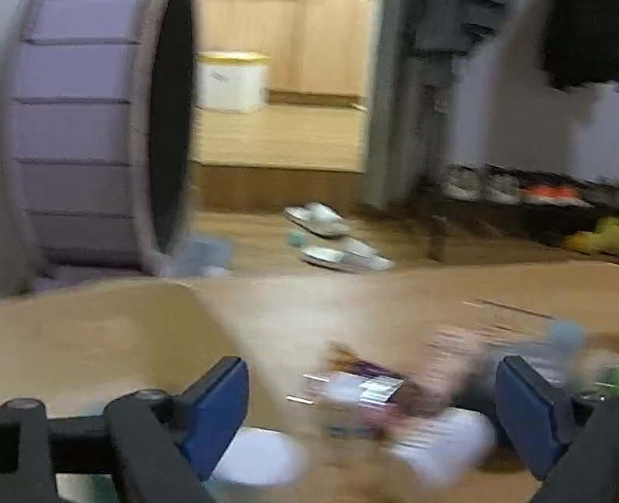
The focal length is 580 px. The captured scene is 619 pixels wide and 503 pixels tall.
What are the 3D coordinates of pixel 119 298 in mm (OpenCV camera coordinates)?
(-112, 28, 329)

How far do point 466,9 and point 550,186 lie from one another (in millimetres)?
689

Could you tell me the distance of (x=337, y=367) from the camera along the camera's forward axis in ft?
1.15

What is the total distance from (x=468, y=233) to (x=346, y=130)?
100.6cm

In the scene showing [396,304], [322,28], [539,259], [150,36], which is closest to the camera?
[396,304]

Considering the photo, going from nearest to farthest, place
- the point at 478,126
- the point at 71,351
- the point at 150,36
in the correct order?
1. the point at 71,351
2. the point at 150,36
3. the point at 478,126

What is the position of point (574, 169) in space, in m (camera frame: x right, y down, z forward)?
(1.049, -0.323, 2.134)

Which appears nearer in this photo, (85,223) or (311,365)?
(311,365)

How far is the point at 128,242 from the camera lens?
110.9 cm

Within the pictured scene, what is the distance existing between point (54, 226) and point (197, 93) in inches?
29.91

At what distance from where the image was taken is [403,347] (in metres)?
0.41

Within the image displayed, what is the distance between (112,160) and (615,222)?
5.726ft

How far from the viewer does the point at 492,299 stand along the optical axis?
490 millimetres

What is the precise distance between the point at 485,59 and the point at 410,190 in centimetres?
56.2

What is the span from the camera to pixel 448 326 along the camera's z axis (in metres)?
0.45

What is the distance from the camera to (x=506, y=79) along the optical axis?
79.15 inches

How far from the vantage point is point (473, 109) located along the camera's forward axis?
2.05m

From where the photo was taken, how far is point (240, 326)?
1.416ft

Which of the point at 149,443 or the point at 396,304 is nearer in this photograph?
the point at 149,443

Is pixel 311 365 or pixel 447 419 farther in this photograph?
pixel 311 365

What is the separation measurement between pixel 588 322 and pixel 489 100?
1.75 m

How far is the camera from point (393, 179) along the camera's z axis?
80.43 inches

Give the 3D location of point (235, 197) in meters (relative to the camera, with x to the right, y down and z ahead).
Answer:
(-0.283, -0.201, 2.199)
